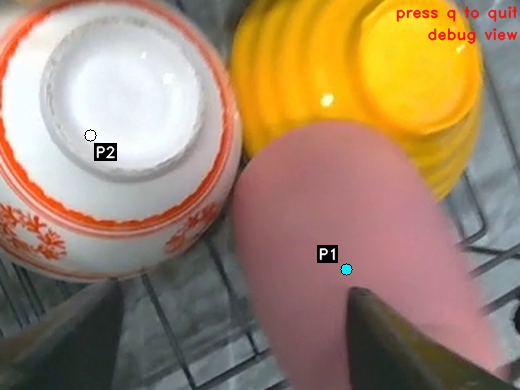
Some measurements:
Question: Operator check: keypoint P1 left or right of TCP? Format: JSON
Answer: {"result": "right"}

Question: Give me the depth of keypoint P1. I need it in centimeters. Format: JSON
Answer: {"result_cm": 18}

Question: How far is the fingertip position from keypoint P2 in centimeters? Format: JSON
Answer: {"result_cm": 7}

